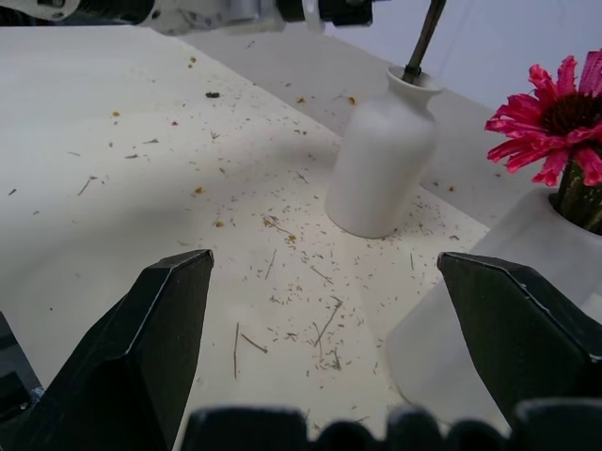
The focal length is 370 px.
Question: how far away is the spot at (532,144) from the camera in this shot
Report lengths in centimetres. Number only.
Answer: 13.4

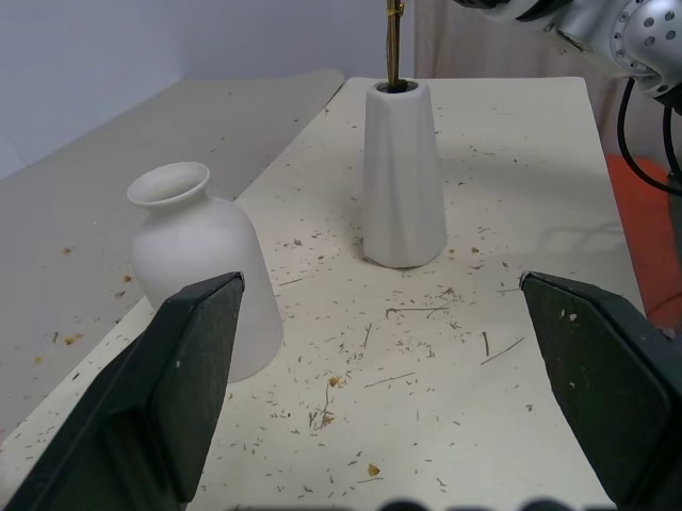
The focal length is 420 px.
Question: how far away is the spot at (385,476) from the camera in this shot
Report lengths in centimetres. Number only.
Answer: 22.3

